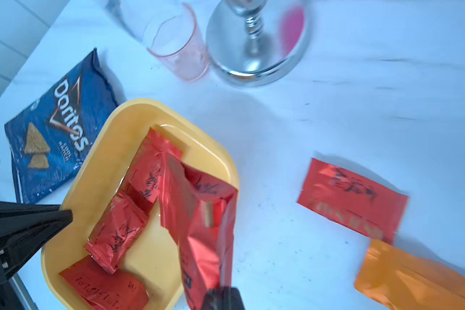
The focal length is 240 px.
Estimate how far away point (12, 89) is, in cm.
49.1
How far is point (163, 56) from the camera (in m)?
0.297
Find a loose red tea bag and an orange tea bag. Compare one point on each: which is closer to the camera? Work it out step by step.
Loose red tea bag: pixel (352, 202), depth: about 26.6 cm
Orange tea bag: pixel (436, 299), depth: about 22.6 cm
Depths: 22.6 < 26.6
Closer: orange tea bag
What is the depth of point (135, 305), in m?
0.298
